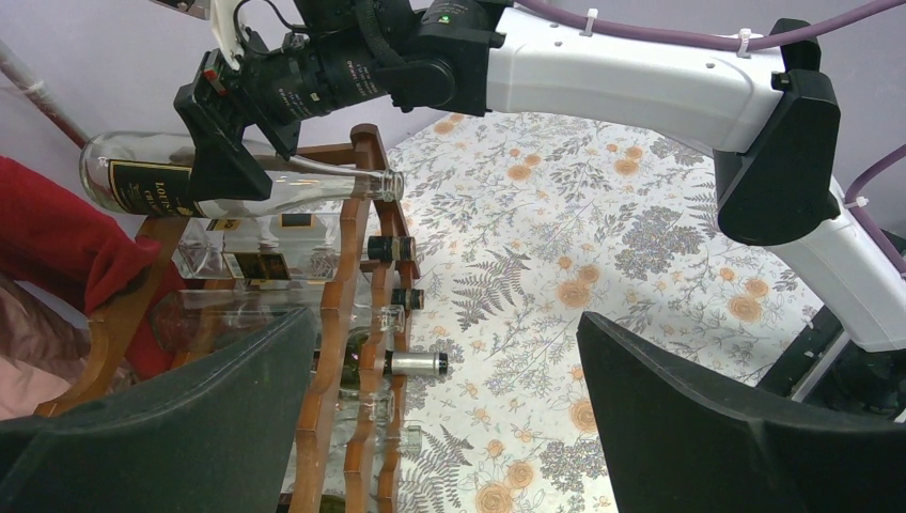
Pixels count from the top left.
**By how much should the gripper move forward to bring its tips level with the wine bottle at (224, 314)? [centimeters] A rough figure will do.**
20 cm.

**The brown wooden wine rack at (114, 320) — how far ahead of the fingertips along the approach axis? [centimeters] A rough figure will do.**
13 cm.

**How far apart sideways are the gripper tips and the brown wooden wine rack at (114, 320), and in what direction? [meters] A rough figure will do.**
Left: 0.29 m.

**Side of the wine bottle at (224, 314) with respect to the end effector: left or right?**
Left.

